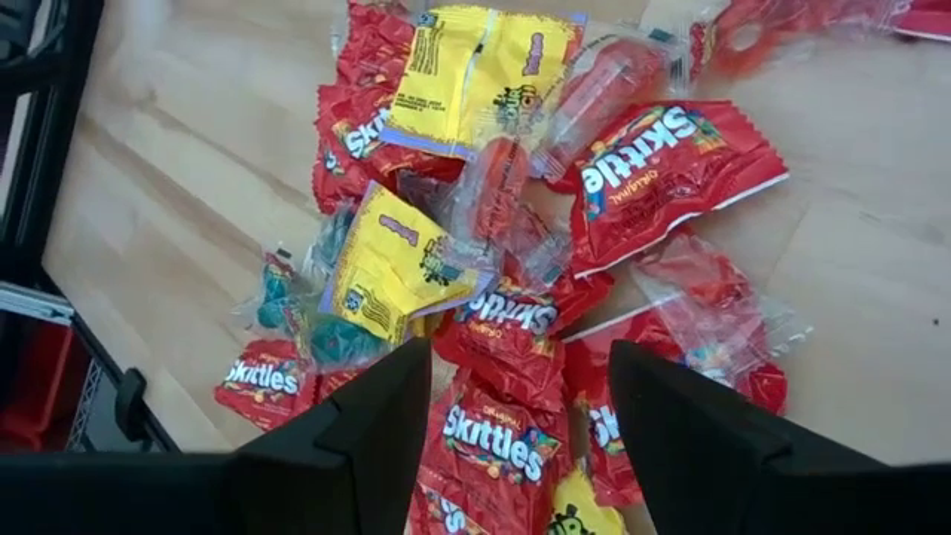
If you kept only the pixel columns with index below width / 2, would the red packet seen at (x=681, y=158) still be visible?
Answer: no
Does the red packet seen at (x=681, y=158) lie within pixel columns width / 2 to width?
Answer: yes
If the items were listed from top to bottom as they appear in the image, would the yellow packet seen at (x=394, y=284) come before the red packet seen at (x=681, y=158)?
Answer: no
